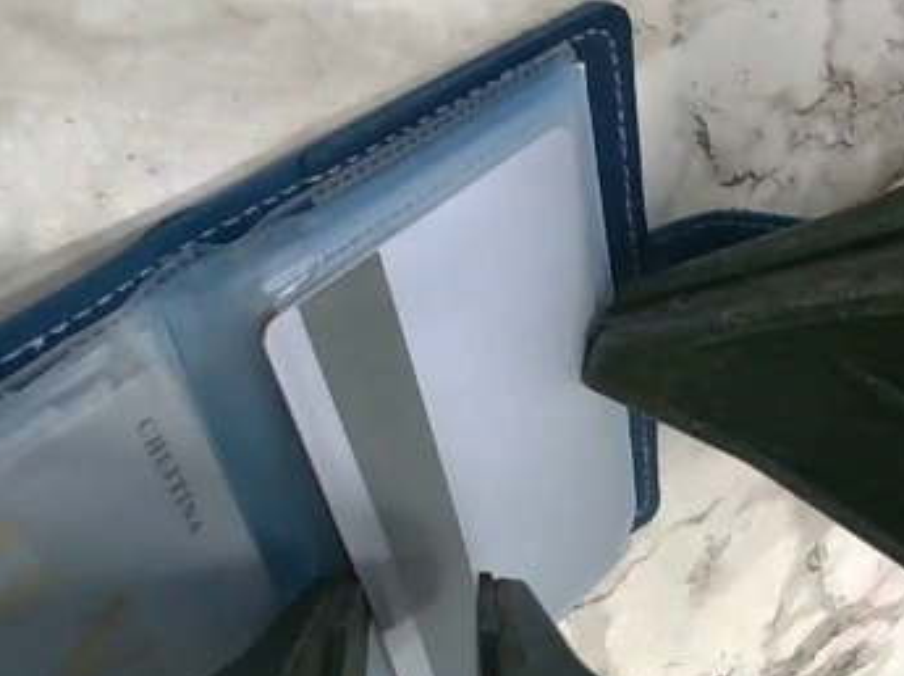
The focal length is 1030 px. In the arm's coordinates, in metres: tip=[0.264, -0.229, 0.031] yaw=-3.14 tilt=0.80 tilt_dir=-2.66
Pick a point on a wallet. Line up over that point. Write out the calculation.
Wallet: at (1, 556)
Spot straight below the gripper: (399, 586)
Gap right in the picture ~ -0.052 m
Gap up in the picture ~ 0.029 m
Picture right, in the arm's axes = (cos(yaw), sin(yaw)) = (cos(-3.14), sin(-3.14)) = (-1.000, -0.002)
Picture up, in the arm's axes = (-sin(yaw), cos(yaw)) = (0.002, -1.000)
Move = gap right * picture right + gap up * picture up = -0.052 * (-1.000, -0.002) + 0.029 * (0.002, -1.000) = (0.052, -0.029) m
New position = tip + move = (0.264, -0.229) + (0.052, -0.029) = (0.316, -0.258) m
Distance to move = sqrt(0.052**2 + (-0.029)**2) = 0.060 m
Already lined up (within 0.02 m)? 0.060 >= 0.02, so no
